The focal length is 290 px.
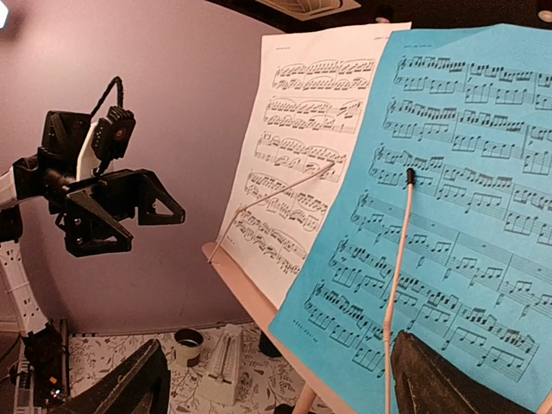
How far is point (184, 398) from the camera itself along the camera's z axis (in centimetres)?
56.1

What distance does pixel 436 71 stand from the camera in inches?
7.38

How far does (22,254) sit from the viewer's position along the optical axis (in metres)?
0.563

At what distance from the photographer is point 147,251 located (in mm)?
759

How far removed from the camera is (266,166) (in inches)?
13.47

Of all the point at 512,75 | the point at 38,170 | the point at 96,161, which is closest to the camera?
the point at 512,75

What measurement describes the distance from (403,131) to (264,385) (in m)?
0.718

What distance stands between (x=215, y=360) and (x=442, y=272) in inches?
22.74

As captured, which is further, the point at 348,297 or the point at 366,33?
the point at 366,33

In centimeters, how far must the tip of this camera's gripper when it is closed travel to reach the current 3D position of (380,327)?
11.2

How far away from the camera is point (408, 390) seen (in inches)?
3.08

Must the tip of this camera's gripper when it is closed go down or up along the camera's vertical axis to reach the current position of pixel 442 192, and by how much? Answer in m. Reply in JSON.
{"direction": "up", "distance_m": 0.060}

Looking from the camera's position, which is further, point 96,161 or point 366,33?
point 96,161

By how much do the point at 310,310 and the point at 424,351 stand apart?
15.5 centimetres

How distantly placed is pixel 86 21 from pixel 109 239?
59.6 centimetres

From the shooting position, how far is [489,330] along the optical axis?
0.127 metres

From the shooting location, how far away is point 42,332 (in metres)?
0.428

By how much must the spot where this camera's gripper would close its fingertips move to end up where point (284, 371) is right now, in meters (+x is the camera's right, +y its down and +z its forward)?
(0.019, 0.418, 0.649)

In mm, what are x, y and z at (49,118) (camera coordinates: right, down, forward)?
(-280, -106, 276)

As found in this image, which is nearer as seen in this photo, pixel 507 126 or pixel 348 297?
pixel 507 126

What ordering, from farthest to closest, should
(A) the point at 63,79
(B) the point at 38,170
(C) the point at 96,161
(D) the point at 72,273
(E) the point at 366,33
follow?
(D) the point at 72,273, (A) the point at 63,79, (B) the point at 38,170, (C) the point at 96,161, (E) the point at 366,33

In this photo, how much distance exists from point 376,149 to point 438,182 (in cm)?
6.1

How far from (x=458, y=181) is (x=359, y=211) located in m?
0.081

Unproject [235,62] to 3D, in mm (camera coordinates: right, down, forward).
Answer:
(-114, -386, 728)

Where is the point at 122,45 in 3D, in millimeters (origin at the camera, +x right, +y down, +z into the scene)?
(-367, -380, 563)

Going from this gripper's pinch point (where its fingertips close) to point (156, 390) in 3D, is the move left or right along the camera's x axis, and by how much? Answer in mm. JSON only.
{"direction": "left", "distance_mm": 42}

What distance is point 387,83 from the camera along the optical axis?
22.2cm
